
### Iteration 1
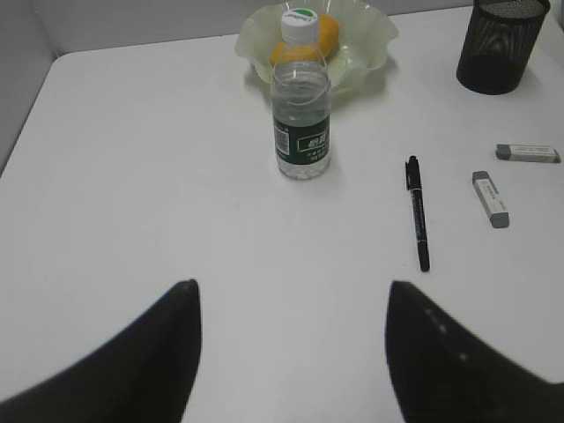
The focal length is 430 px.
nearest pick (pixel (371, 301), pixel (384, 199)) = pixel (371, 301)

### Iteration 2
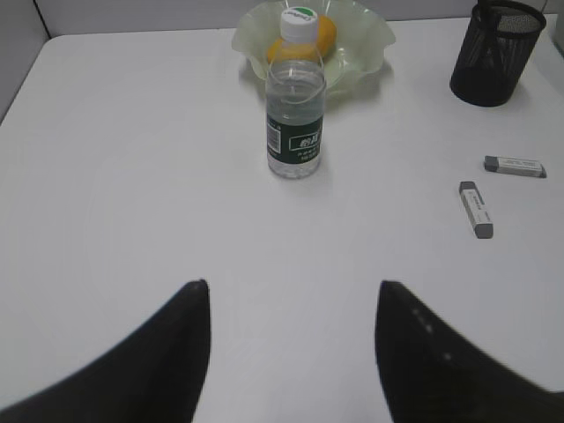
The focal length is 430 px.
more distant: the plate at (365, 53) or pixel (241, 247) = the plate at (365, 53)
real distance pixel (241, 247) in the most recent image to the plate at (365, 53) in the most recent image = 34 cm

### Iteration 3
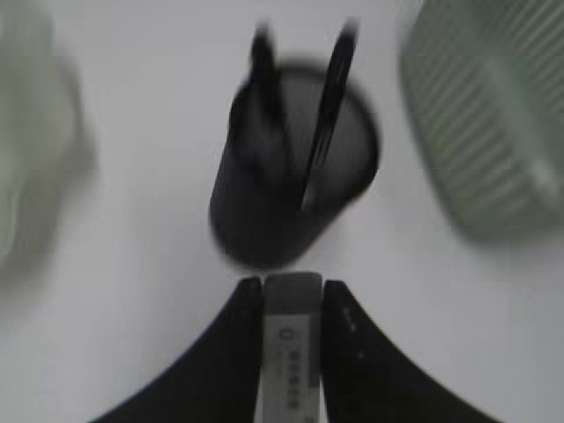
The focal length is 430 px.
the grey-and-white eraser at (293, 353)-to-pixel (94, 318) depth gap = 13 cm
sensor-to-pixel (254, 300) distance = 10 cm

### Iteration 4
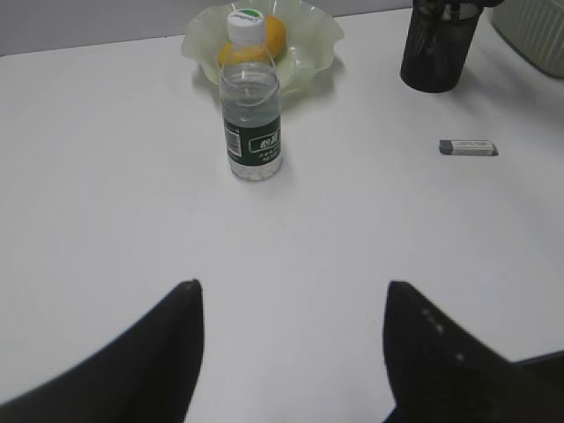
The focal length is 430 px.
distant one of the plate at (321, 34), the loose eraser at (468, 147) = the plate
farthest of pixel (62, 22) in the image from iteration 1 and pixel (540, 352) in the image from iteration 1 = pixel (62, 22) in the image from iteration 1

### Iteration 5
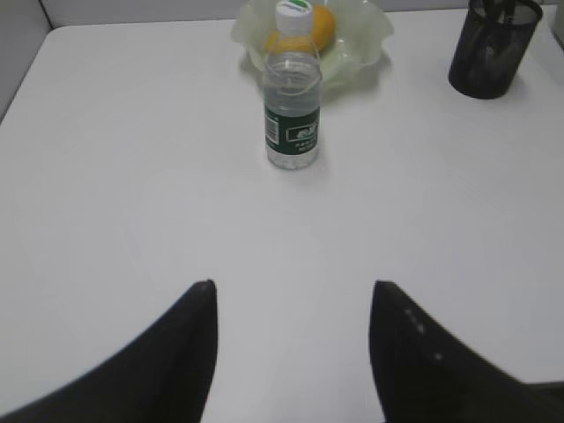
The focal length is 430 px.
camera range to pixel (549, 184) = 47 cm
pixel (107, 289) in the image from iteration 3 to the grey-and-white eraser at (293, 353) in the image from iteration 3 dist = 17 cm
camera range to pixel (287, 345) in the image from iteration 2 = 35 cm
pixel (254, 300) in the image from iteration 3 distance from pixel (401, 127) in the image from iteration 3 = 25 cm
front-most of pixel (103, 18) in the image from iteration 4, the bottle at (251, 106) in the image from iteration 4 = the bottle at (251, 106) in the image from iteration 4
